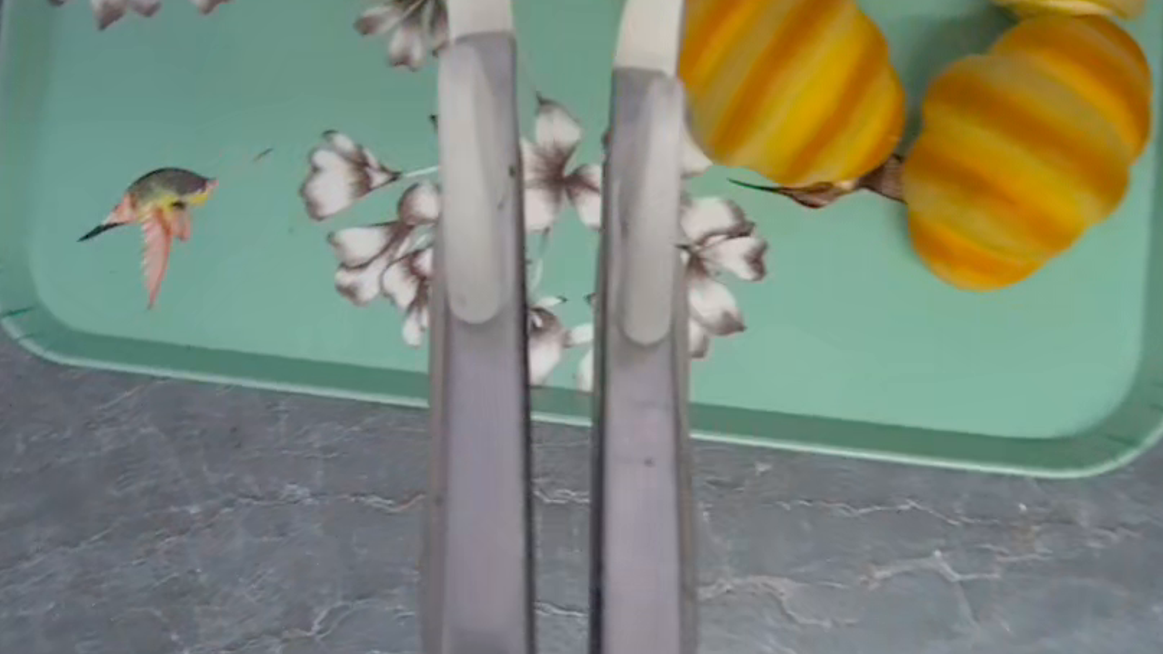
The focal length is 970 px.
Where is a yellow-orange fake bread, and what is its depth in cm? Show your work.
Pixel: (1032, 113)
Opposite edges: (962, 60), (1086, 228)
Size in pixels = √((1086 − 962)² + (228 − 60)²) = 209 px
Real size ≈ 6.4 cm
Depth = focal length × real size / size in pixels = 970 × 6.4 / 209 = 29.7 cm
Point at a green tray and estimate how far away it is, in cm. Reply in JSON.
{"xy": [216, 46], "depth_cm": 38.6}
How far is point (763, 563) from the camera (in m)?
0.36
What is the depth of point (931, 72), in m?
0.36
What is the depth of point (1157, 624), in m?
0.34
